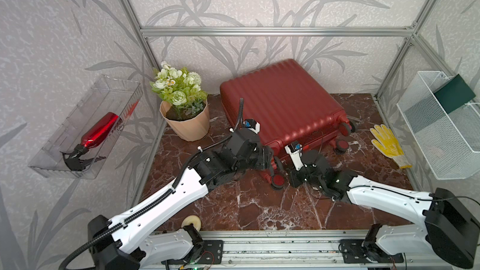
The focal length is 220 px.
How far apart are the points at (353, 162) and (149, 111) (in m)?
0.99
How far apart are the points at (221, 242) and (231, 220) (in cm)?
7.9
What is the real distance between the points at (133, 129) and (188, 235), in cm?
54.9
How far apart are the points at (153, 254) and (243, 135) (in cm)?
34.1
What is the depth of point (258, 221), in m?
0.82
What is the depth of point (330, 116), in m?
0.84
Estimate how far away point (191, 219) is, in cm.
79.7
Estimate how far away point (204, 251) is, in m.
0.74
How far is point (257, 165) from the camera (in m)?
0.64
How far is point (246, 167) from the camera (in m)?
0.59
